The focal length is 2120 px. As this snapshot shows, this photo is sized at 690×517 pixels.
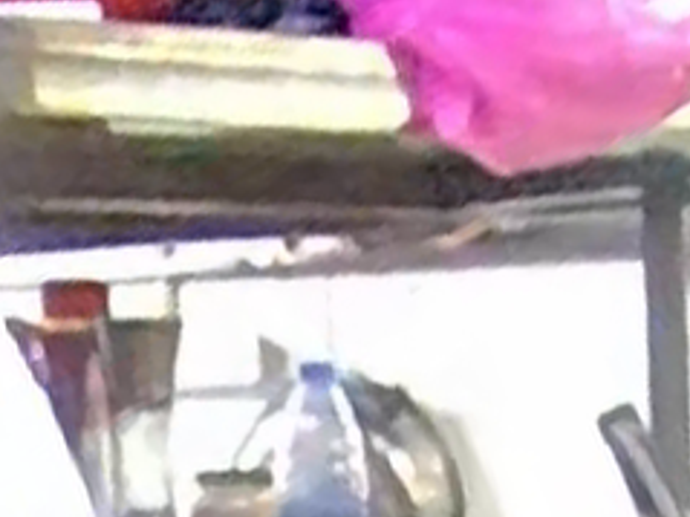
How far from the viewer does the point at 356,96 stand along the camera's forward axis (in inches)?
43.60

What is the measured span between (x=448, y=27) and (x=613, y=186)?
32.6 centimetres

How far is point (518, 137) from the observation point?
1.108 metres

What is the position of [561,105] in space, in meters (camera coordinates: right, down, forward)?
(0.115, -0.081, 1.122)

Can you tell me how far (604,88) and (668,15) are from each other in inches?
3.67

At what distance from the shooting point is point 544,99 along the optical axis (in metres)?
1.118

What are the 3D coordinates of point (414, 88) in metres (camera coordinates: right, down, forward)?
(0.037, -0.090, 1.119)

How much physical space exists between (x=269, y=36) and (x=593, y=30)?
180 millimetres

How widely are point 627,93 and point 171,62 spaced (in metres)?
0.247

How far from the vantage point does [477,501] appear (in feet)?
9.101

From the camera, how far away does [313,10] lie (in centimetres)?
112.1

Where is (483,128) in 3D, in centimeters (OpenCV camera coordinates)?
(7.2, -6.8, 110.7)

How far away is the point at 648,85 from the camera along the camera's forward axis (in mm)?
1154

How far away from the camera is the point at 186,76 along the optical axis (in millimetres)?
1087

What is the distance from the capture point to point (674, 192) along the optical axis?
4.578 feet

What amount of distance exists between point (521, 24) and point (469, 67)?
4.0 centimetres

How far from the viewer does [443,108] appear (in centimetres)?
111.4
